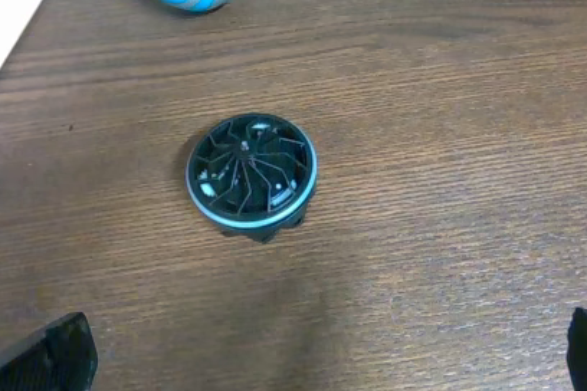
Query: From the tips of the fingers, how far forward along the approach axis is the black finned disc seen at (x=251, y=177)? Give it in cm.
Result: 9.4
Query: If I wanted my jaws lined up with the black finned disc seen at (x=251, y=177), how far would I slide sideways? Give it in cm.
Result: left by 2.7
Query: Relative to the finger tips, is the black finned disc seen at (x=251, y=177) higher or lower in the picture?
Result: higher
